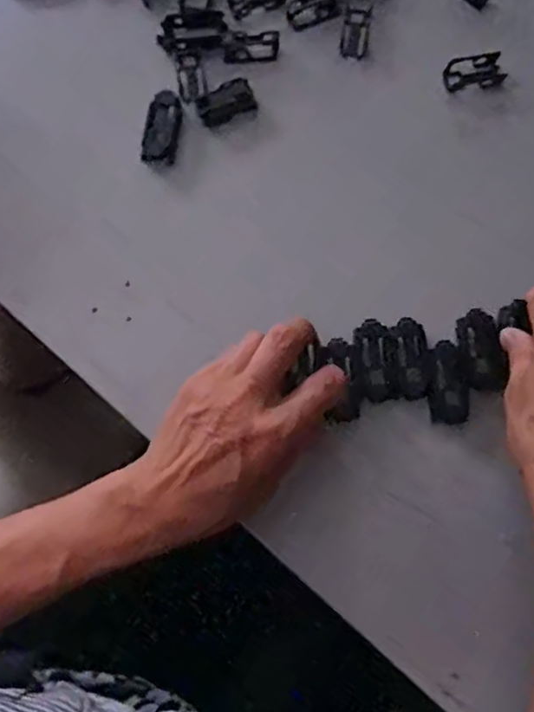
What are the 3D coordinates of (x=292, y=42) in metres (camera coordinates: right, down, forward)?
(0.018, -0.222, 0.466)

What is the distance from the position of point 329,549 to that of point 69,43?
388 mm

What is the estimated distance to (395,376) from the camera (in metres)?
0.410

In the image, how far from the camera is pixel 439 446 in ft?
1.335

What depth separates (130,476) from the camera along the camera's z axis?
1.177ft

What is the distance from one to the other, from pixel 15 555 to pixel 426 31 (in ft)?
1.427

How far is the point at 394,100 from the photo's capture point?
0.466 metres

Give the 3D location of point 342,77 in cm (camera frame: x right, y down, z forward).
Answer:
(5.4, -19.7, 46.6)

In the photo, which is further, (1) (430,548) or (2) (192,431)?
(1) (430,548)

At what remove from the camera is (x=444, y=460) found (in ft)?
1.330

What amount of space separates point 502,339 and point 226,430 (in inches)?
7.17

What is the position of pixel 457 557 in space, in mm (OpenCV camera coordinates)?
(113, 120, 391)

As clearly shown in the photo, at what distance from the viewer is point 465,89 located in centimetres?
46.2

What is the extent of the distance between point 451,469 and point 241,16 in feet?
1.138

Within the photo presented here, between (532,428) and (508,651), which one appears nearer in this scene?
(532,428)

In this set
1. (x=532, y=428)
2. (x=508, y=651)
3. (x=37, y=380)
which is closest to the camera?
(x=532, y=428)

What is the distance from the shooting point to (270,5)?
474 millimetres

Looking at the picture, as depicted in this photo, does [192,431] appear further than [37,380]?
No

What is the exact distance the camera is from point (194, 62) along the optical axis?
46.1cm

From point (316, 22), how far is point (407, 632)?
0.414 metres

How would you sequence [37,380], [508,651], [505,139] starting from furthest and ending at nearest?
[37,380] → [505,139] → [508,651]

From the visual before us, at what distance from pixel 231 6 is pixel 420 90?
0.148 m

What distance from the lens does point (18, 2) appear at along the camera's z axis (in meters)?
0.470
